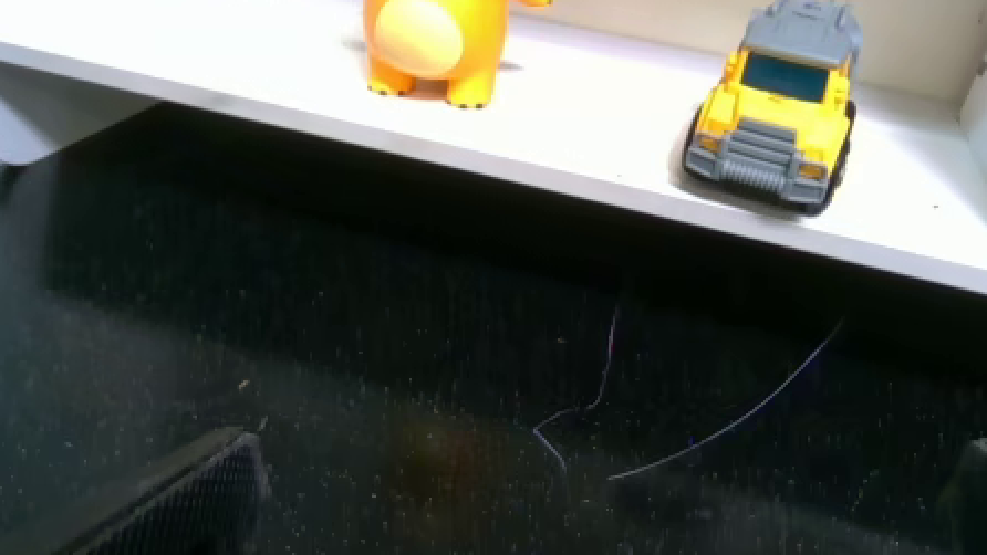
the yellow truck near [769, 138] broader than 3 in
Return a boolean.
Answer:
False
